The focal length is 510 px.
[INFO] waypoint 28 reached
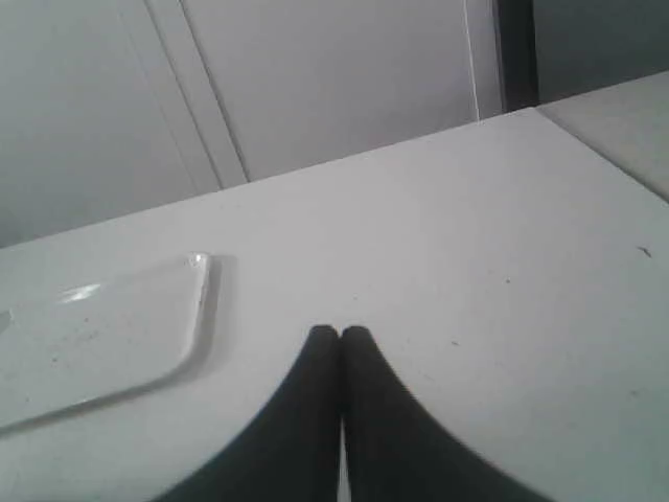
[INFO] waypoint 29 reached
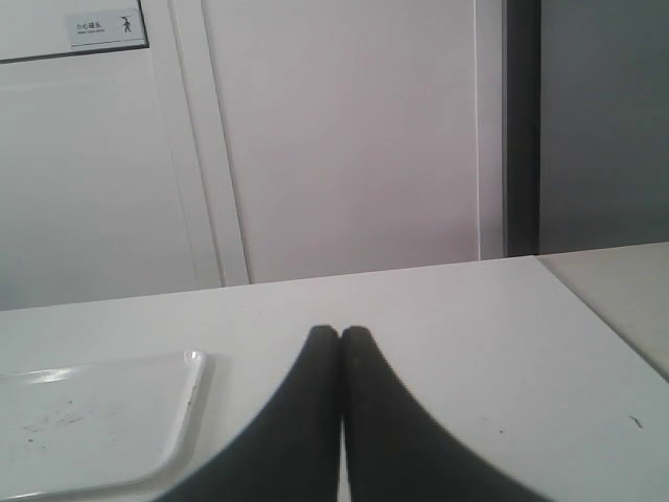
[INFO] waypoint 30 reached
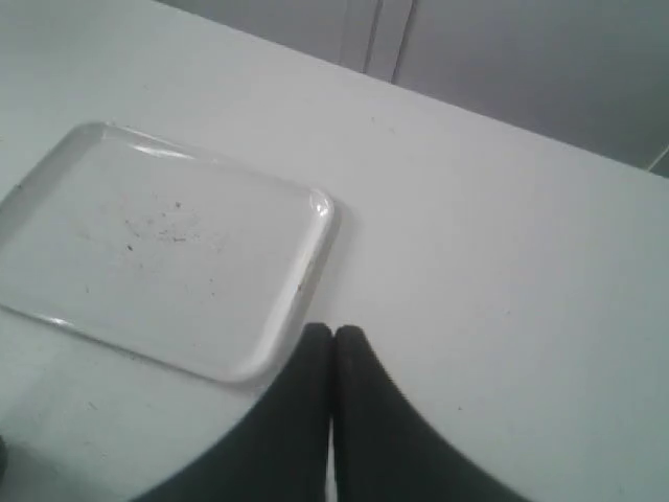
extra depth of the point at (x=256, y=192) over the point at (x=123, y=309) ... 8 cm
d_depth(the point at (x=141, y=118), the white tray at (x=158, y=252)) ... 9 cm
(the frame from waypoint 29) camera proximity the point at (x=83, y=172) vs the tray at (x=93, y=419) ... the tray at (x=93, y=419)
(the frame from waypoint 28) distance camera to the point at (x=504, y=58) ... 76 cm
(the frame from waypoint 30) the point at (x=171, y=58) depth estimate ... 56 cm
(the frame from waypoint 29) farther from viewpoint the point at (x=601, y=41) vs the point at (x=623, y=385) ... the point at (x=601, y=41)
